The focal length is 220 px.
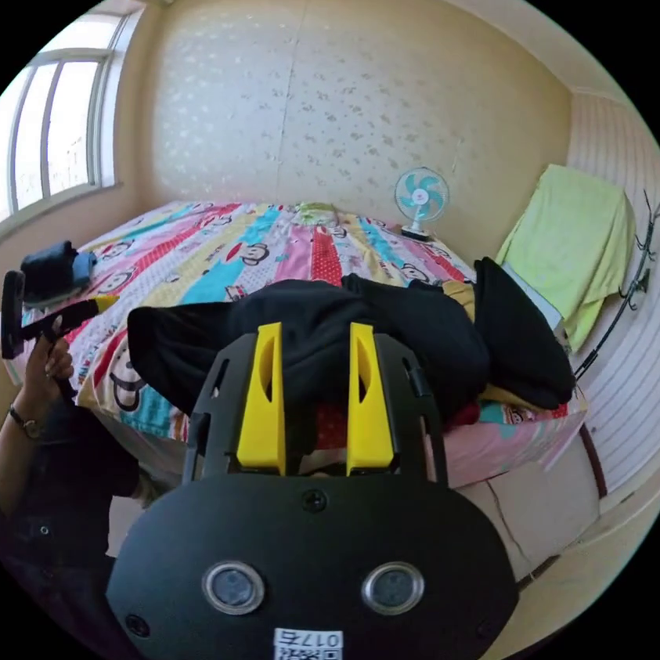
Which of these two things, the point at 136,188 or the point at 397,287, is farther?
the point at 136,188

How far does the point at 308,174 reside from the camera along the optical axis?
1375 millimetres

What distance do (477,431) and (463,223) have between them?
1866 mm

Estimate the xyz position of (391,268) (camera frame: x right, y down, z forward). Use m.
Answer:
(0.251, -0.245, 0.851)

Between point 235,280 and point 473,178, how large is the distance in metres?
1.955

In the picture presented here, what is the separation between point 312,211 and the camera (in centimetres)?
127.1

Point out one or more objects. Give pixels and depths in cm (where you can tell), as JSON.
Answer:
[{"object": "coat stand", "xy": [645, 252]}, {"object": "draped cloth", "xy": [576, 234]}, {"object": "pants", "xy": [376, 324]}, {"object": "fan", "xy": [420, 199], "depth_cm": 123.5}, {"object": "bed", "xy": [251, 250], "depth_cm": 77.4}]

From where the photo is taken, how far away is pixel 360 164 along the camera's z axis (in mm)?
1334

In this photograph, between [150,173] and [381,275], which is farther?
[150,173]

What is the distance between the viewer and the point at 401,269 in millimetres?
862

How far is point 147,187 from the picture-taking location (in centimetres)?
126.1

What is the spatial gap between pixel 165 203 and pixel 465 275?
7.483ft

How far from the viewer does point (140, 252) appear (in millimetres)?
643

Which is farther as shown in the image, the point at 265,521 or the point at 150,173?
the point at 150,173

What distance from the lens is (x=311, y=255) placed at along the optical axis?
31.50 inches

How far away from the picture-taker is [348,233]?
44.94 inches

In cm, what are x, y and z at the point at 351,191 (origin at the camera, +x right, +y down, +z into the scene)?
(18.0, -103.6, 146.1)

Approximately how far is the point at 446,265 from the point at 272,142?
1.440 meters
